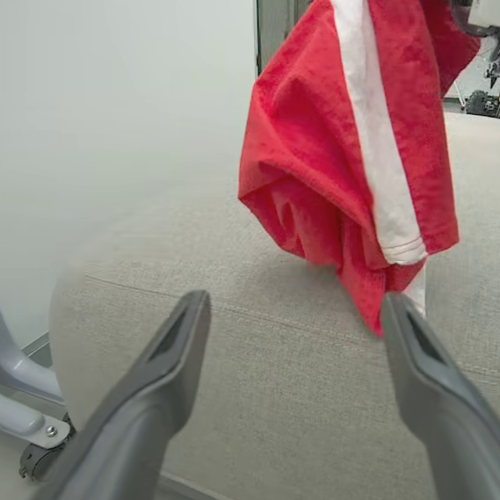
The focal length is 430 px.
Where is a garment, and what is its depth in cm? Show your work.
Position in the image: (346, 187)
Opposite edges: (244, 140), (448, 163)
Apparent span = √((448 − 244)² + (163 − 140)²) = 205 px
True span ≈ 13.8 cm
Depth = focal length × true span / apparent span = 430 × 13.8 / 205 = 28.9 cm
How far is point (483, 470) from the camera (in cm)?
6.6
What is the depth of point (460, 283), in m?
0.364
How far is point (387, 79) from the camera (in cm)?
26.6
